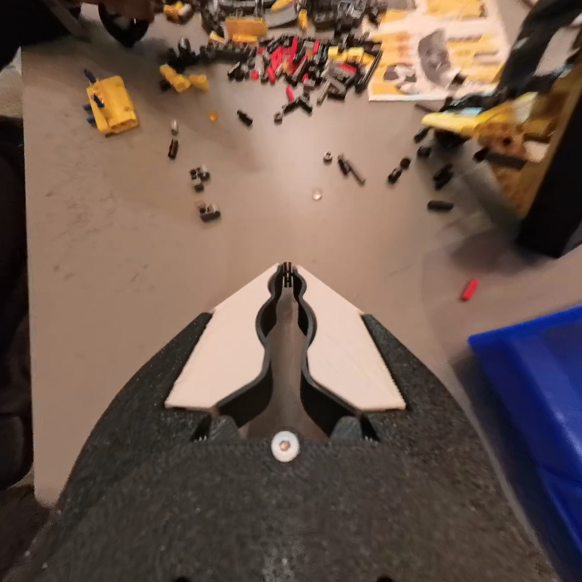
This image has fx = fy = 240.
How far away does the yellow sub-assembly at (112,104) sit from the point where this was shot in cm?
roughly 21.2 cm
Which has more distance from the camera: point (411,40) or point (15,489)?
point (411,40)
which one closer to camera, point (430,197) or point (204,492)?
point (204,492)
